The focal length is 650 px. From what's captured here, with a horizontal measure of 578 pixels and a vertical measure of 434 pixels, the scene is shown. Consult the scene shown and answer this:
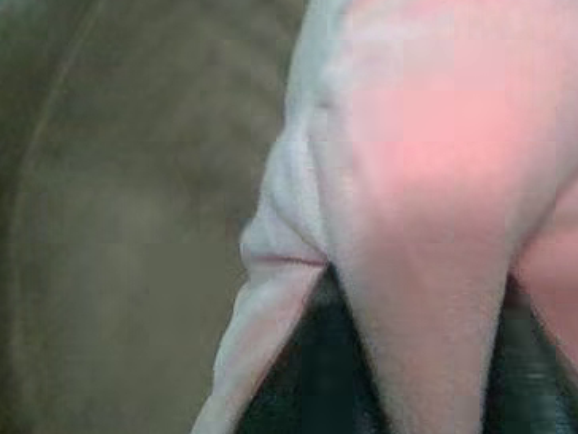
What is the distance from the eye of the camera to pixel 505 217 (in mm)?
76

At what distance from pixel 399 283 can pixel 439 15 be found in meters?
0.051

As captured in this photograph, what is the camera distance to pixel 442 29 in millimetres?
97

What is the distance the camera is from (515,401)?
62mm

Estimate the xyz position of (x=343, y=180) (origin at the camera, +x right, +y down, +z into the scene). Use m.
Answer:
(0.007, -0.004, 0.079)

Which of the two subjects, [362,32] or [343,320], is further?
[362,32]

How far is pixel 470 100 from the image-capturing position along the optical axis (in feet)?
0.275

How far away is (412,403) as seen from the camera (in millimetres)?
67

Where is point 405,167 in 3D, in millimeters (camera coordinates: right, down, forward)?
(14, -6, 76)

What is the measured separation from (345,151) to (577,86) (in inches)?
1.59

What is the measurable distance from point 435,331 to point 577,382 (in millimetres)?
16

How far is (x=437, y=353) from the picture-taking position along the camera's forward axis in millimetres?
67

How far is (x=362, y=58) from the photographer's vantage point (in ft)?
0.312

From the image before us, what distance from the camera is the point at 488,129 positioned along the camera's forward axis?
81 mm

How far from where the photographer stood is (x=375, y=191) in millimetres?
76

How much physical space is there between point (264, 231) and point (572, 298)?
51 mm

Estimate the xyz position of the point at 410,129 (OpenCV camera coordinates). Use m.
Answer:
(0.015, -0.011, 0.080)
